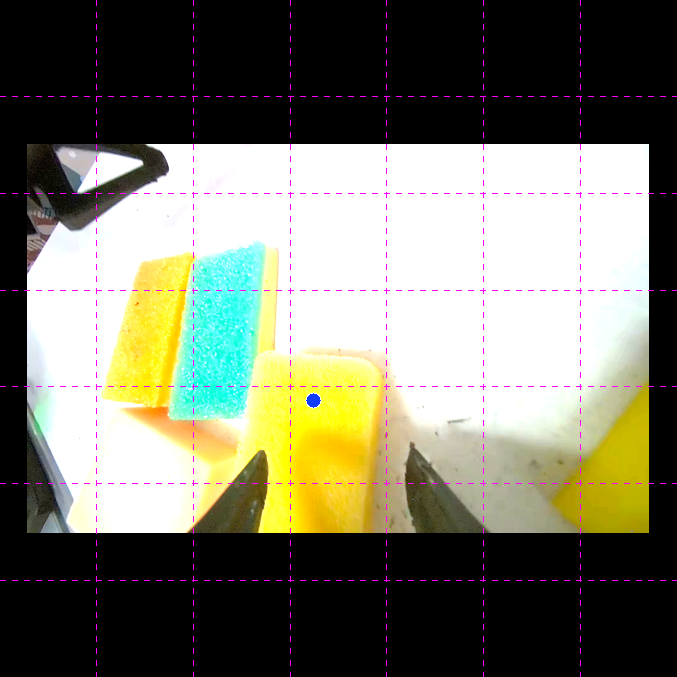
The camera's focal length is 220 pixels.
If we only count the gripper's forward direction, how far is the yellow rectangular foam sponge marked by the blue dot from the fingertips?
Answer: 22 mm
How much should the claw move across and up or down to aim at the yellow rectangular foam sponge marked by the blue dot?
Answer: 11 mm left / 12 mm up
